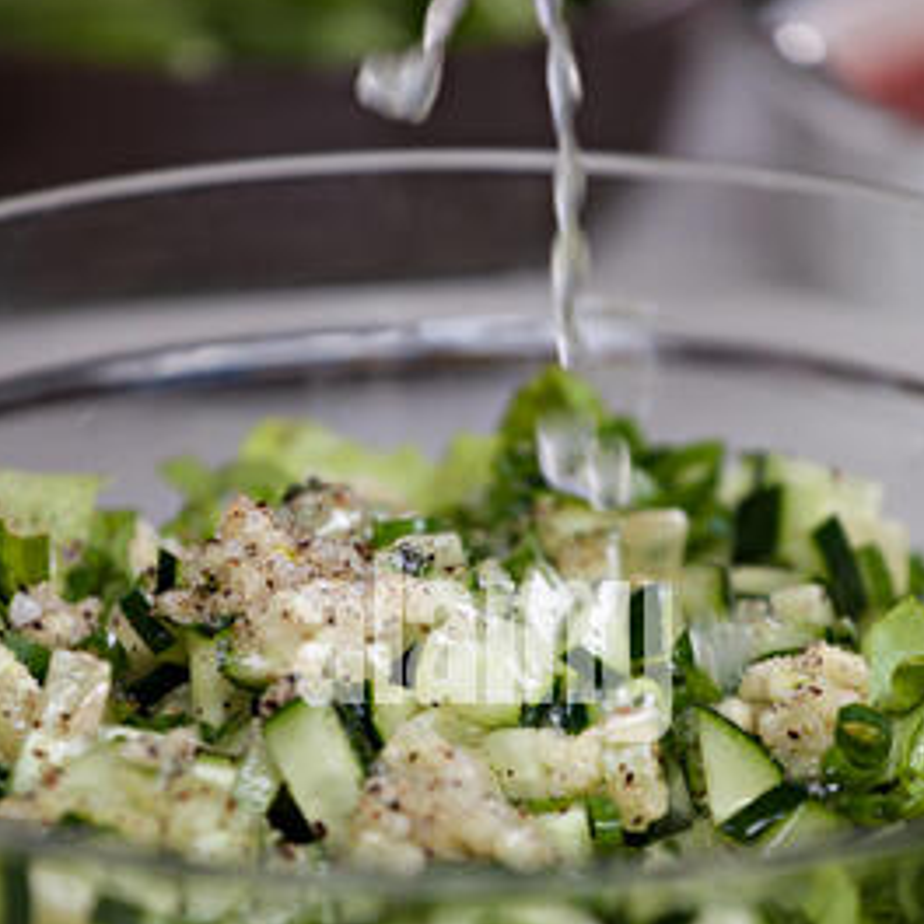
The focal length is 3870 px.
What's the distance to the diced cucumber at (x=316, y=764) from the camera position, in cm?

66.5 cm

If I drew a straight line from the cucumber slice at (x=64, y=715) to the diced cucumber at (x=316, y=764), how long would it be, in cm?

5.2 cm

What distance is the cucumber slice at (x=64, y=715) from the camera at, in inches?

27.1 in

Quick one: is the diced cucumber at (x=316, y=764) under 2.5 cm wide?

yes

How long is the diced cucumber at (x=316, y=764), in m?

0.024 m

